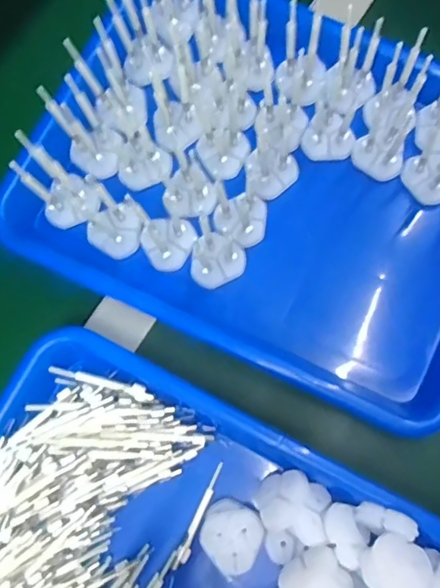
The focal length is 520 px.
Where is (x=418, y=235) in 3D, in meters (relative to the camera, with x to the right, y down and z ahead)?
(0.144, -0.042, 0.372)

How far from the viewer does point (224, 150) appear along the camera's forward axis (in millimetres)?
379

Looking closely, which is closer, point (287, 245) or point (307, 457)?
point (307, 457)

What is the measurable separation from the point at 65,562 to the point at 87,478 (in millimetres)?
51

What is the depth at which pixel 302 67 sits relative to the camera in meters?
0.37

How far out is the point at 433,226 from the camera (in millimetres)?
368

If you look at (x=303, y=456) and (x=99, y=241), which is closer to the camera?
(x=303, y=456)

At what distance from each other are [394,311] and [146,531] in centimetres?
22.5

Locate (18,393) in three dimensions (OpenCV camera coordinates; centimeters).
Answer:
(-12.6, 6.3, 34.3)

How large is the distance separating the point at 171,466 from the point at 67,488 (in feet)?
0.21

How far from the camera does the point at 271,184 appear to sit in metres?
0.37

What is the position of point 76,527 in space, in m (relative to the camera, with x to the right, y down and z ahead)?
(-0.085, 0.140, 0.318)

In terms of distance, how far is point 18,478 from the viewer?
1.080 feet

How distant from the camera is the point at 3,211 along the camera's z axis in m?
0.37

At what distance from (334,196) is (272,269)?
0.07 m

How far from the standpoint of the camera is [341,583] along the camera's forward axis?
0.954 feet

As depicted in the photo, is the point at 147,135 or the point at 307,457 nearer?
the point at 307,457

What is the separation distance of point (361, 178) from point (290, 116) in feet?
0.22

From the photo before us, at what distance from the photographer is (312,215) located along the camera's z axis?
1.264 feet

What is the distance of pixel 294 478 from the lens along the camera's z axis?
1.043 ft

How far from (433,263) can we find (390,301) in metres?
0.04
